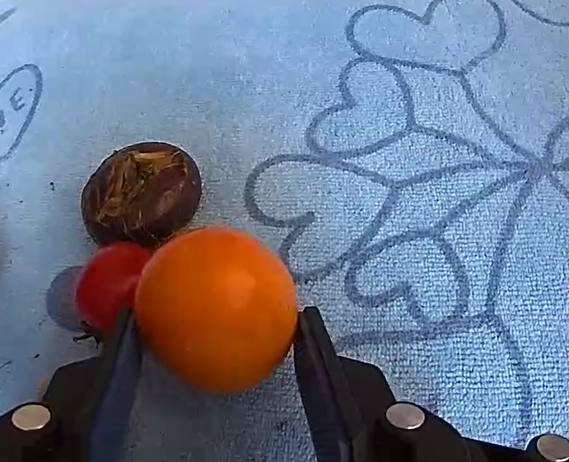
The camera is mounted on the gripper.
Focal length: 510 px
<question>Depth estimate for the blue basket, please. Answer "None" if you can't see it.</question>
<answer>None</answer>
<question>Answer this for the image: the orange closer to the camera than point (92, 86)? Write 1 for yes and 0 for no. Answer "None" if you can't see it.</question>
<answer>1</answer>
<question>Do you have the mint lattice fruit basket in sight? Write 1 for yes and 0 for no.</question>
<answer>0</answer>
<question>Give a pixel on the tomato, and its distance along the optical axis in mm. Answer "None" if you can't see it.</question>
<answer>(109, 283), 133 mm</answer>
